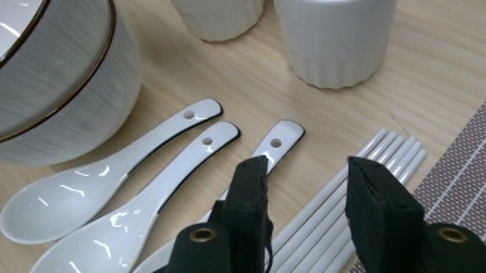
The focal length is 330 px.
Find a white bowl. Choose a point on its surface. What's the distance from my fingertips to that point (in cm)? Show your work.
Where the fingertips would meet: pixel (304, 179), depth ~ 11.2 cm
White bowl: pixel (71, 130), depth ~ 16.0 cm
Forward = object depth - fingertip depth = 16.0 - 11.2 = 4.8 cm
Right of the fingertips ~ -11.2 cm
Down from the fingertips ~ -2.1 cm
Straight-line distance = sqrt(forward**2 + right**2 + down**2) = sqrt(4.8**2 + (-11.2)**2 + (-2.1)**2) = 12.4 cm
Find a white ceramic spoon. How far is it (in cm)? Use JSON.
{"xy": [97, 252], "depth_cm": 16.9}
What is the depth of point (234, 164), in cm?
19.0
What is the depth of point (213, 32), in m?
0.22
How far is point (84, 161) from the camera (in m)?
0.21
